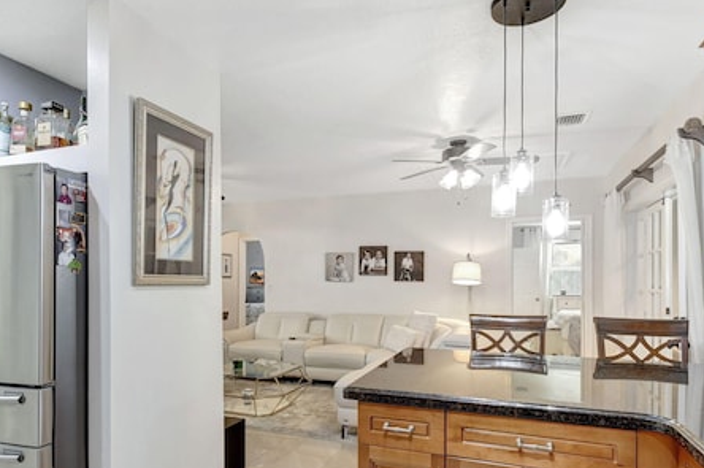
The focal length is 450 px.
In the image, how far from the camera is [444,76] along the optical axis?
9.22 feet

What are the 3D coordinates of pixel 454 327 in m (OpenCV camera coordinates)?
(1.25, 1.16, 5.46)

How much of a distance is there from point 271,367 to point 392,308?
2242 mm

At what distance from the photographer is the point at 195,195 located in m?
2.41

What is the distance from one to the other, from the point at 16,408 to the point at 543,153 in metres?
4.53

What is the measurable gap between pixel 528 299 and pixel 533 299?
6 cm

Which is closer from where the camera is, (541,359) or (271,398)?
(541,359)

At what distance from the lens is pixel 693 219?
2.63 meters

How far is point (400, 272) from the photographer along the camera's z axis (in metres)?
6.23

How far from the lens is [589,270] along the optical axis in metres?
5.44

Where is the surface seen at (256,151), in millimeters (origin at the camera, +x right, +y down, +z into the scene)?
(-941, -789, 4410)

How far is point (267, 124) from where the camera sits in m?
3.64

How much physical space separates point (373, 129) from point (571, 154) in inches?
84.7

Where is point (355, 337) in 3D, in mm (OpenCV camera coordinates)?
(47, 1380, 5837)

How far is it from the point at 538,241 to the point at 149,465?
543 centimetres

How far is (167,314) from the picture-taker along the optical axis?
2168mm

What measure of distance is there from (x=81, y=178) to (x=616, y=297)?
15.9 feet

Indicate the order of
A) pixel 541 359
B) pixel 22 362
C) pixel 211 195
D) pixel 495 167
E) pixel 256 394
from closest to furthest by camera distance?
pixel 22 362 < pixel 541 359 < pixel 211 195 < pixel 256 394 < pixel 495 167

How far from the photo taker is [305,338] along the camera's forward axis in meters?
5.98

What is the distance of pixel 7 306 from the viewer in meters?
1.76

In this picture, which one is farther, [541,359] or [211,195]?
[211,195]

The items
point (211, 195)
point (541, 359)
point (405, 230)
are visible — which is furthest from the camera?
point (405, 230)

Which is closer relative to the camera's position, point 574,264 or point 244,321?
point 574,264
